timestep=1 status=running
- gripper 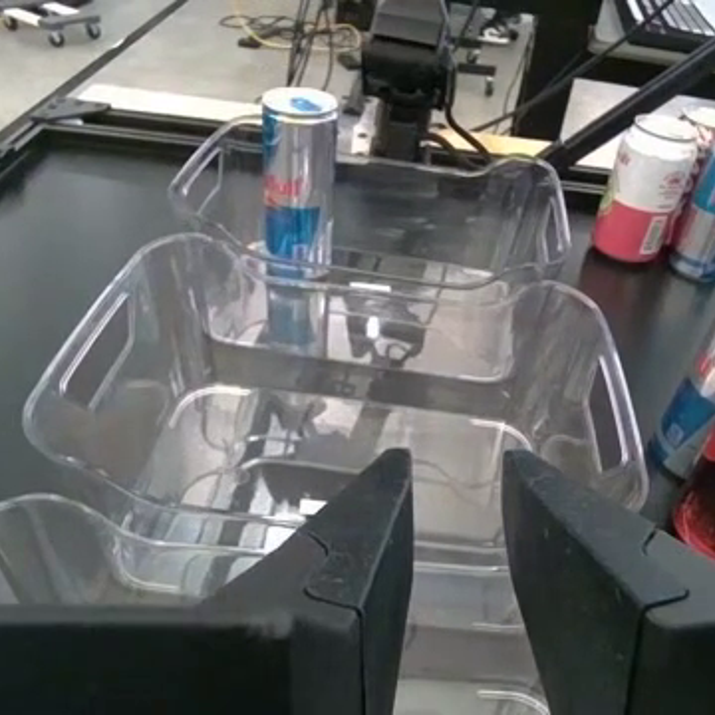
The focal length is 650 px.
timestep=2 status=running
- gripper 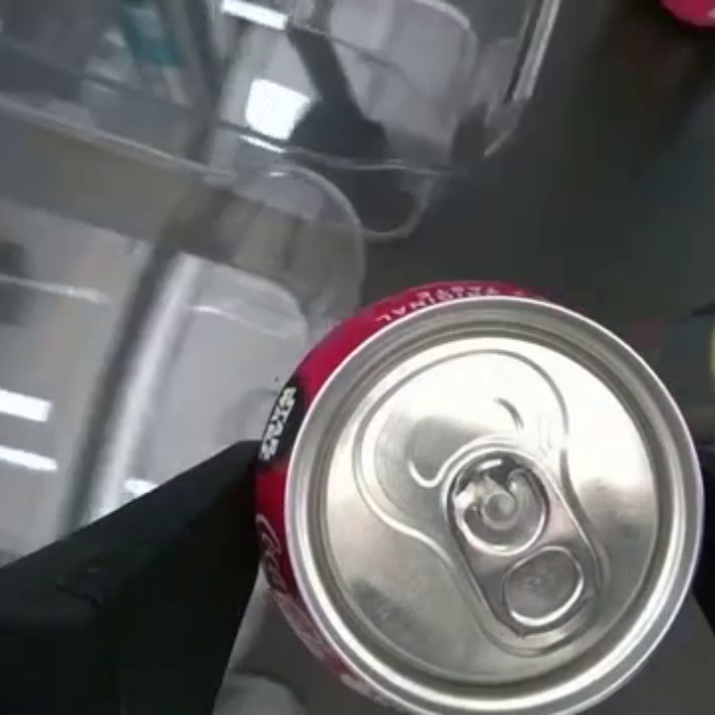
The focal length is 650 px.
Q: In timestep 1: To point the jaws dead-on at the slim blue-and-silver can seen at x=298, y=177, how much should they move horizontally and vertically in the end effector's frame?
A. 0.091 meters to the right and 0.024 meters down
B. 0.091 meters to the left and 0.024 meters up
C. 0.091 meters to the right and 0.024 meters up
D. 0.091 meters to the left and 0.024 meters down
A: B.
